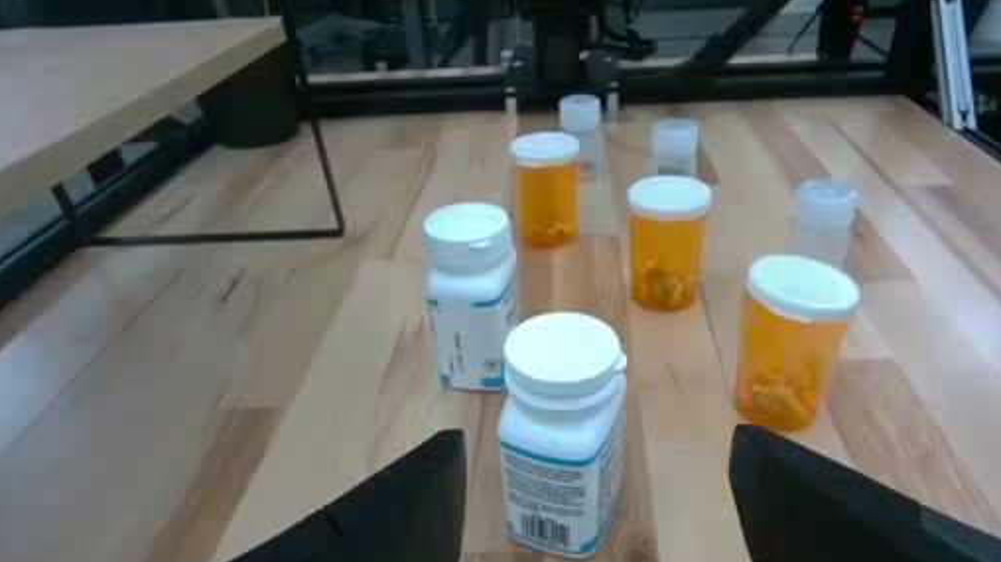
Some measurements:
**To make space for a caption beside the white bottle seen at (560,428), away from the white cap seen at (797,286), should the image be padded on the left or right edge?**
left

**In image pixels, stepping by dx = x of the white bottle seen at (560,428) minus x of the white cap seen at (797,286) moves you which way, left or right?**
left

